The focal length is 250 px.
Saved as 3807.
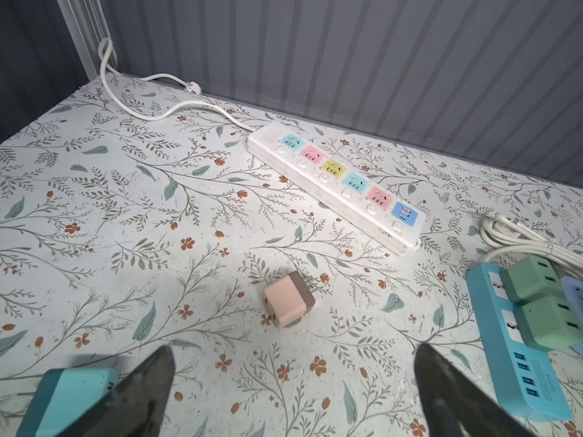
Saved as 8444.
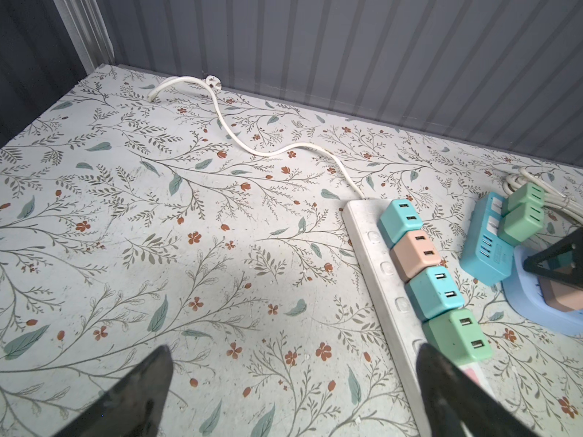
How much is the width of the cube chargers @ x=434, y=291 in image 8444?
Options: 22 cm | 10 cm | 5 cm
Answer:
5 cm
